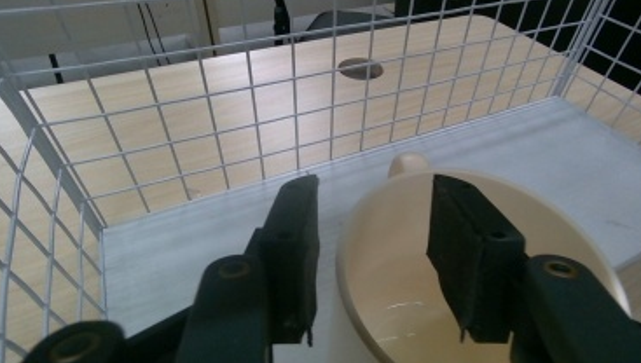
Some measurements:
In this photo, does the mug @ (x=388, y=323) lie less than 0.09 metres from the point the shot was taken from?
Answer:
no
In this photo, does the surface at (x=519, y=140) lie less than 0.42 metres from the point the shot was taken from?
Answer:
yes
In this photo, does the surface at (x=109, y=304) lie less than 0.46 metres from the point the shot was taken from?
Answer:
yes
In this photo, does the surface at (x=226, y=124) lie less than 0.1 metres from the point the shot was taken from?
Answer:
no
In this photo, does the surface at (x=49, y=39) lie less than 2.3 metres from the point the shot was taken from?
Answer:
yes
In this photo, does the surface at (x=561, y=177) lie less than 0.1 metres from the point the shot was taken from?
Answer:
no
